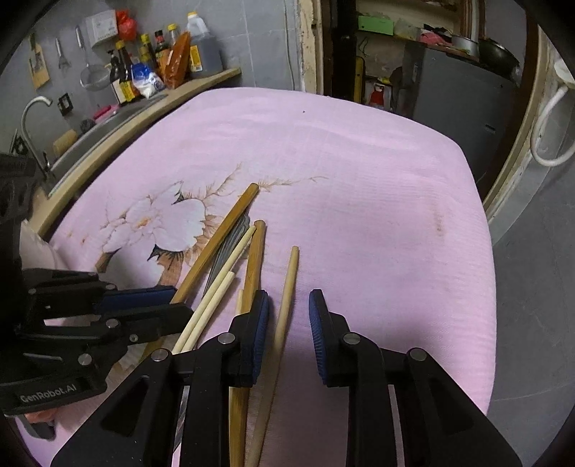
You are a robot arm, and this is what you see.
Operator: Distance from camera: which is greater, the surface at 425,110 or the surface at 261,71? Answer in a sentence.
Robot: The more distant is the surface at 425,110.
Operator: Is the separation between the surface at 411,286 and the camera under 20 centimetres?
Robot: yes
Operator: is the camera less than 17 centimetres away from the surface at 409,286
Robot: yes
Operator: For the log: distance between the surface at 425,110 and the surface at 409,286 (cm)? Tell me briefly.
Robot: Best guess: 96.0 centimetres.
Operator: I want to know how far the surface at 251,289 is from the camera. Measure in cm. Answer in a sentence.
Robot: That's 12.0 centimetres.
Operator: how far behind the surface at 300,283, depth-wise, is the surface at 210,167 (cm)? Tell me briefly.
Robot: About 7.1 centimetres.
